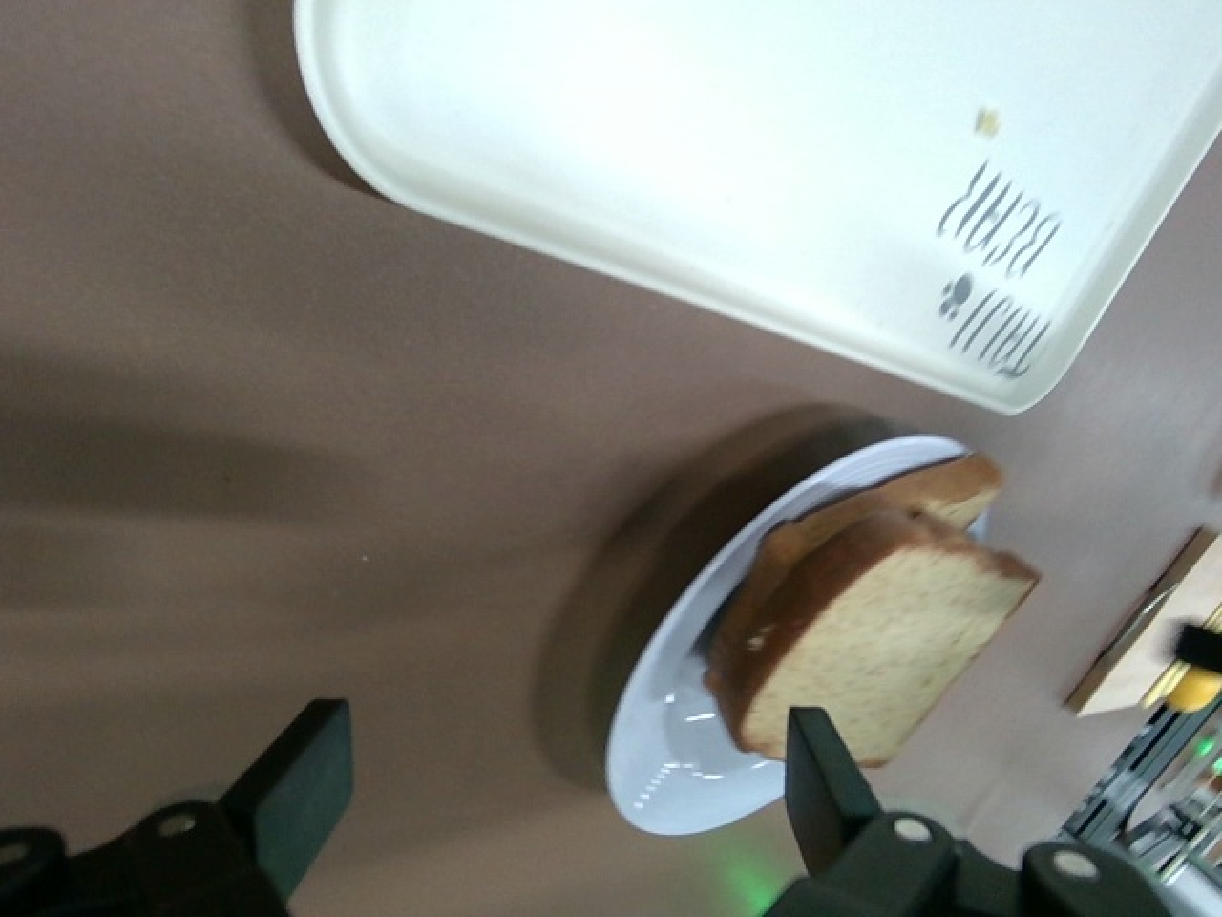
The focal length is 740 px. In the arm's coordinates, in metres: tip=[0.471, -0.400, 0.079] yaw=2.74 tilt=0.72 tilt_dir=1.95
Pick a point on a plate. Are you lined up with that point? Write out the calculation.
Plate: pixel (671, 763)
Where the gripper would land if lowered straight down: (431, 539)
Error right in the picture ≈ 0.082 m
Error up in the picture ≈ -0.152 m
Picture right, in the arm's axes = (cos(yaw), sin(yaw)) = (cos(2.74), sin(2.74)) = (-0.920, 0.391)
Picture up, in the arm's axes = (-sin(yaw), cos(yaw)) = (-0.391, -0.920)
Move = error right × picture right + error up × picture up = 0.082 × (-0.920, 0.391) + (-0.152) × (-0.391, -0.920) = (-0.016, 0.172) m
New position = tip + move = (0.471, -0.400) + (-0.016, 0.172) = (0.455, -0.228) m
Distance to move = √((-0.016)² + 0.172²) = 0.173 m
Lined up (within 0.02 m)? 0.173 ≥ 0.02, so no
